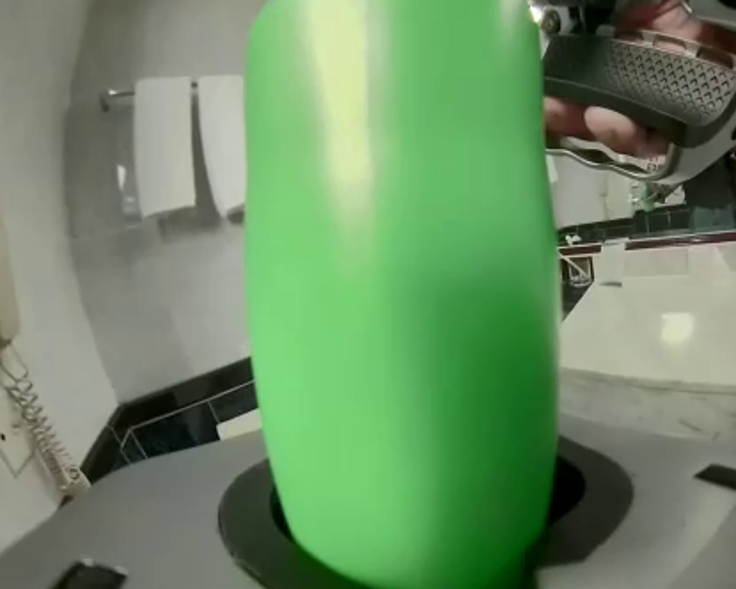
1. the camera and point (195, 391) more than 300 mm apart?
Yes.
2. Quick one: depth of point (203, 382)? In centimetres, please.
67.2 cm.
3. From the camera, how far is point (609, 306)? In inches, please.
21.9 in.
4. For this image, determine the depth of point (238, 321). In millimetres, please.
717 mm.
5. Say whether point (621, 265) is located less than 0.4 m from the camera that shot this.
No.
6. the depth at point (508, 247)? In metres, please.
0.042 m.
